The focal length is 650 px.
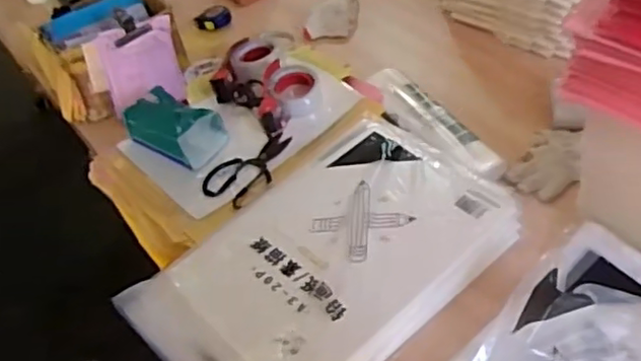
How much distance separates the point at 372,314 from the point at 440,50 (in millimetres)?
642

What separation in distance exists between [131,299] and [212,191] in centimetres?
23.4

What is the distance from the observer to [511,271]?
3.079 feet

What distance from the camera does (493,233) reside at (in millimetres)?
893

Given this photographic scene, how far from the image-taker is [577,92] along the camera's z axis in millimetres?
779

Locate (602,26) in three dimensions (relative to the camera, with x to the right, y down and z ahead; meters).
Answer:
(0.306, -0.167, 0.670)

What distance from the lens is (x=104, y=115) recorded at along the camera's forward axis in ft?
4.013

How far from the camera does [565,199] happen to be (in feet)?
3.179

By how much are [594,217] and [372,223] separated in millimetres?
314

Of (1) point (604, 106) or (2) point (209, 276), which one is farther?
(2) point (209, 276)

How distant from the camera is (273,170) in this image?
3.526ft

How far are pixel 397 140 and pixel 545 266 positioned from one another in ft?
1.074

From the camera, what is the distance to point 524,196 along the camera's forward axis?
3.288 ft

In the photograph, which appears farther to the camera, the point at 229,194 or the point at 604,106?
the point at 229,194

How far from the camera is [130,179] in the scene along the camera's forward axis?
1121 millimetres

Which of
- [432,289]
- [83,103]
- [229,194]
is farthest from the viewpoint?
[83,103]

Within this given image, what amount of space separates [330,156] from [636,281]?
1.607ft

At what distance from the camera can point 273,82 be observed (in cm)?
115.3

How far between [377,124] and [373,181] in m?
0.135

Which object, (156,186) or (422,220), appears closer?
(422,220)

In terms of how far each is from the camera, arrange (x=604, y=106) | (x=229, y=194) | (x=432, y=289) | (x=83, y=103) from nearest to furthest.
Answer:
(x=604, y=106) < (x=432, y=289) < (x=229, y=194) < (x=83, y=103)

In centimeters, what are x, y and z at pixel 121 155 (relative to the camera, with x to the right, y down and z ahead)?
(-32.8, -4.3, 114.9)

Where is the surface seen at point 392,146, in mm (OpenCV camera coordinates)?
(115, -54, 1018)
